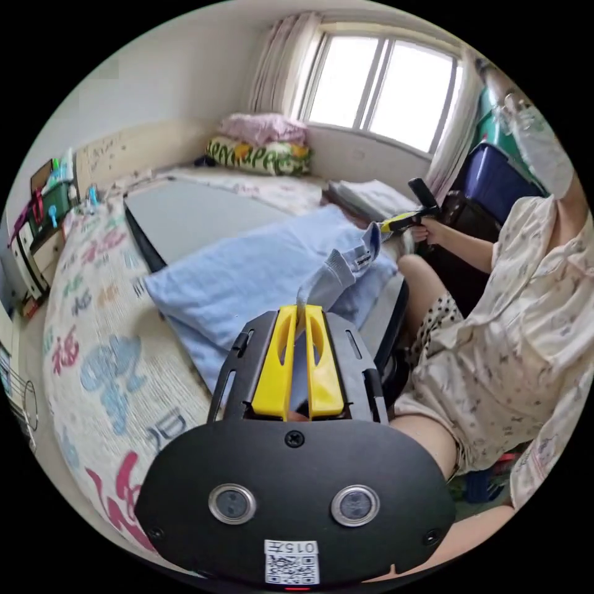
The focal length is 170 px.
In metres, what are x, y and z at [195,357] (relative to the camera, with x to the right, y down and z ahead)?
(-0.182, 0.096, 0.266)

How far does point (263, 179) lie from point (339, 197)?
79.0cm

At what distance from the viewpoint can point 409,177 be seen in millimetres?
1213

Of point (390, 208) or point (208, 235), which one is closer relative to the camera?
point (208, 235)

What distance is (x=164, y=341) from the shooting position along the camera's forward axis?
28.3cm

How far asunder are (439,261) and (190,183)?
178.2 centimetres

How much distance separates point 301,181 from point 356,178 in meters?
0.643

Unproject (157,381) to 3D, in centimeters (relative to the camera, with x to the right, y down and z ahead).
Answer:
(-25.5, 14.1, 23.2)

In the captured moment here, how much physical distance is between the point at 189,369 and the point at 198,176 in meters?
1.805

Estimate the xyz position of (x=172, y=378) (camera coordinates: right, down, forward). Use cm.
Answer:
(-22.5, 13.4, 24.4)

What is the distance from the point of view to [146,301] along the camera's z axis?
0.331 meters

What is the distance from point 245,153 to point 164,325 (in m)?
1.865

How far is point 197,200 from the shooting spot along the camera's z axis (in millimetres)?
720

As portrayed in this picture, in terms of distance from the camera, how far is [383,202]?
808mm

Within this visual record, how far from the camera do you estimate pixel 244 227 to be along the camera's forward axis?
581mm

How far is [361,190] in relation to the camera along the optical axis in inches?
34.26

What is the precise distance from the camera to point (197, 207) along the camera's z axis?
0.662 meters

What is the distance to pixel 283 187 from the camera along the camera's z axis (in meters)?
1.141

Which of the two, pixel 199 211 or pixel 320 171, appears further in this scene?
pixel 320 171

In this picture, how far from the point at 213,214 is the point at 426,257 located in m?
1.214

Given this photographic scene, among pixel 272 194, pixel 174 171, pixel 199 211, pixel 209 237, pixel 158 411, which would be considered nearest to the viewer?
pixel 158 411

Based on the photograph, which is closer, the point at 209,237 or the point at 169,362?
the point at 169,362

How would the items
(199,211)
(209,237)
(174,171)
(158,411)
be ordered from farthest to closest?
1. (174,171)
2. (199,211)
3. (209,237)
4. (158,411)
